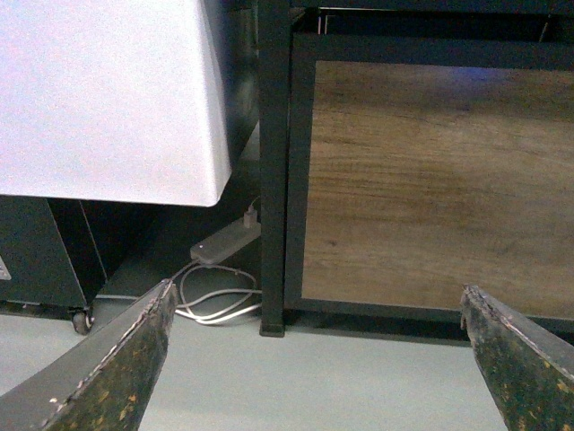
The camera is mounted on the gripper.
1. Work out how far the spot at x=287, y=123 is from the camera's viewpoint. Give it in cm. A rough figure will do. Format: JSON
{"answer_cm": 47}
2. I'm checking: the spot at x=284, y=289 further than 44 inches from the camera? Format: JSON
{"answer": false}
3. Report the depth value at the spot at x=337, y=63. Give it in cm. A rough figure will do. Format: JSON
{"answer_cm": 42}
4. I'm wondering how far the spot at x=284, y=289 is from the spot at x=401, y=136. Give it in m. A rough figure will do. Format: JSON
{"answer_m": 0.33}
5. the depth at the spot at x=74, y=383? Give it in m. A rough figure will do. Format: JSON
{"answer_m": 0.06}
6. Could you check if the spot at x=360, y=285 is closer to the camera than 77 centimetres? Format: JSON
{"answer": true}
